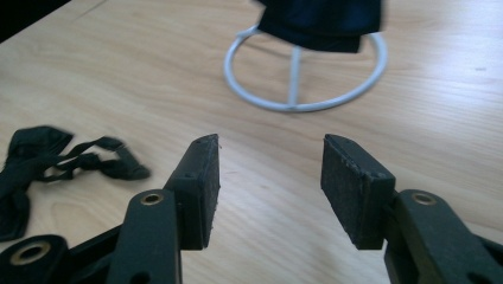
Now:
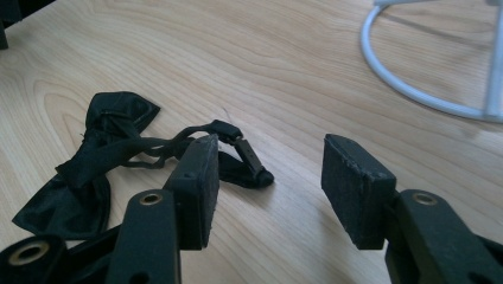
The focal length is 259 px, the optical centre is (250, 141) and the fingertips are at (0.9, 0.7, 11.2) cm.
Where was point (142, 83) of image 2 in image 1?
[60, 117]
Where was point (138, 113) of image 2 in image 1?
[53, 141]
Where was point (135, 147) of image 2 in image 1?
[45, 165]
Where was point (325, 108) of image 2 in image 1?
[195, 117]
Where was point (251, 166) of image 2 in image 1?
[127, 164]
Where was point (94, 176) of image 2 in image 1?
[12, 191]
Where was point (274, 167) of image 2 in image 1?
[154, 165]
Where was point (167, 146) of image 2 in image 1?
[74, 159]
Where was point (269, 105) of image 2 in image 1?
[156, 121]
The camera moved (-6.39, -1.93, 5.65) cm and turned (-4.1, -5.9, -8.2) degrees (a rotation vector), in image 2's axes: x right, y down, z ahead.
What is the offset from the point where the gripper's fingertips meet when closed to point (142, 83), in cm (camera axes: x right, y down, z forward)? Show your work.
In image 1: (60, 117)
Lens distortion: small
With the camera's turn undone = (60, 117) rotated by (4.1, 5.9, 8.2) degrees = (102, 77)
Disparity in x = 102 − 142 = -40 px
Pixels from centre = 102 − 250 = -148 px
Depth = (focal length × move right − pixels from centre × move ahead) / disparity = (259 × (-6.39) − (-148) × 5.65) / (-40) = (-1655.01 − (-836.2)) / (-40) = -818.81 / (-40) = 20.5 cm
Right of the camera = (x − centre x) × depth / focal length = (142 − 250) × 20.5 / 259 = -8.5 cm
Down from the camera = (y − centre y) × depth / focal length = (83 − 141) × 20.5 / 259 = -4.6 cm
Offset = (right, down, depth) − fingertips = (-8.5, -4.6, 20.5) − (0.9, 0.7, 11.2) = (-9.4, -5.3, 9.3) cm
Between the fingers? no
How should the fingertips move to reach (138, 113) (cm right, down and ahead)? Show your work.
In image 1: (53, 141)
Lens distortion: small
With the camera's turn undone = (53, 141) rotated by (4.1, 5.9, 8.2) degrees = (94, 99)
Disparity in x = 94 − 138 = -44 px
Pixels from centre = 94 − 250 = -156 px
Depth = (focal length × move right − pixels from centre × move ahead) / disparity = (259 × (-6.39) − (-156) × 5.65) / (-44) = (-1655.01 − (-881.4)) / (-44) = -773.61 / (-44) = 17.6 cm
Right of the camera ≈ -7.8 cm
Down from the camera ≈ -2.0 cm
Offset = (right, down, depth) − fingertips = (-7.8, -2.0, 17.6) − (0.9, 0.7, 11.2) = (-8.7, -2.7, 6.4) cm
Between the fingers? no
